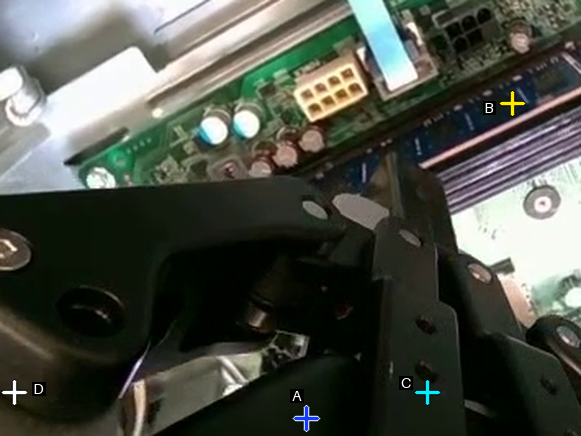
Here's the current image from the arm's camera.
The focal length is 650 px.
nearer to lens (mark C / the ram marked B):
mark C
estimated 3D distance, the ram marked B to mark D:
131 mm
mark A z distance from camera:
76 mm
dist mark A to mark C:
15 mm
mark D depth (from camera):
69 mm
